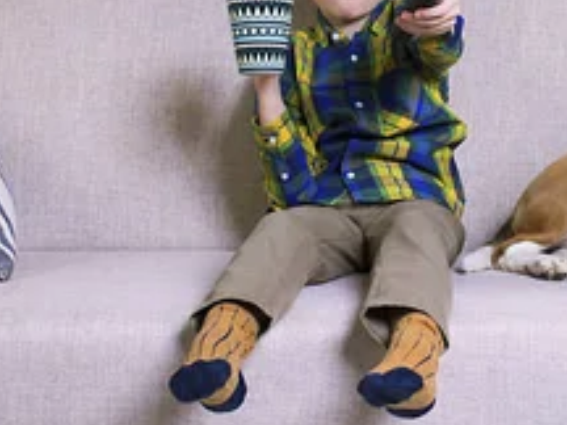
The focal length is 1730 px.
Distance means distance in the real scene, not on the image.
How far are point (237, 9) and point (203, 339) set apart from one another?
55cm

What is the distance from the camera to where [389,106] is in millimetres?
2898

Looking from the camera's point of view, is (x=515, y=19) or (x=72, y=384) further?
(x=515, y=19)

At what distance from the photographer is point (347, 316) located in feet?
8.06

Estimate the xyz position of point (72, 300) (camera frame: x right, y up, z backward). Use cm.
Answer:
(-30, -13, -253)

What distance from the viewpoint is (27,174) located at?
3.09 meters

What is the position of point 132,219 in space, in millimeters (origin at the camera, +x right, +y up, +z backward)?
(-263, -11, -3063)

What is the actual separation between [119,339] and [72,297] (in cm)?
15

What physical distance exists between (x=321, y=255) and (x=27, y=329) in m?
0.48

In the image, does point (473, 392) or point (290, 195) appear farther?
point (290, 195)

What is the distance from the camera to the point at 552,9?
121 inches

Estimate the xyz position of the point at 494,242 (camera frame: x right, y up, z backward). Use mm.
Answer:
(372, -54, -3032)

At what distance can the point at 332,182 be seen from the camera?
114 inches

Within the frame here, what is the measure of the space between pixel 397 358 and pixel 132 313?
413mm

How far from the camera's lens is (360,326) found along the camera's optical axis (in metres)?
2.42

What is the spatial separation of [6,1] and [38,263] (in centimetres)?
57

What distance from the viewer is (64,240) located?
3074mm

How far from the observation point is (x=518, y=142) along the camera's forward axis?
3.04 metres

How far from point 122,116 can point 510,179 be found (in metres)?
0.70

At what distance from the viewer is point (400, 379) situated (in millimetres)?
2211

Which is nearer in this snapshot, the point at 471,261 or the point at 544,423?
the point at 544,423
